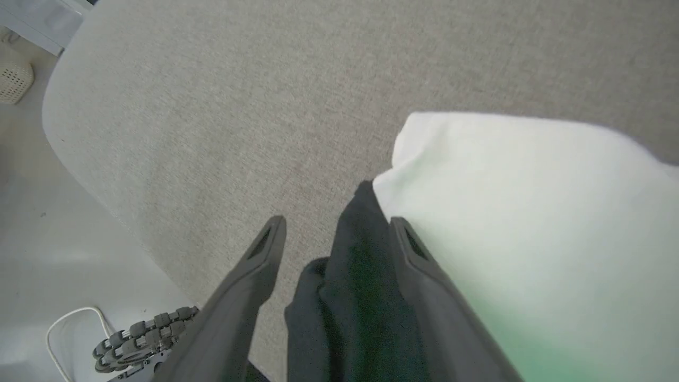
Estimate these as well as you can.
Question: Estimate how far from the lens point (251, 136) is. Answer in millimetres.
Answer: About 180 mm.

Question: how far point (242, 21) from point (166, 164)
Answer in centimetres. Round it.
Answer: It comes to 13 cm.

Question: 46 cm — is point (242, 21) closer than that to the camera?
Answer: Yes

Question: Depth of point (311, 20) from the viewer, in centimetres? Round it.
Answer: Roughly 18 cm.

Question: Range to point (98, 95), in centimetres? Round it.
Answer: Its depth is about 27 cm.

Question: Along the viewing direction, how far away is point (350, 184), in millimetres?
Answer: 149 mm or so.

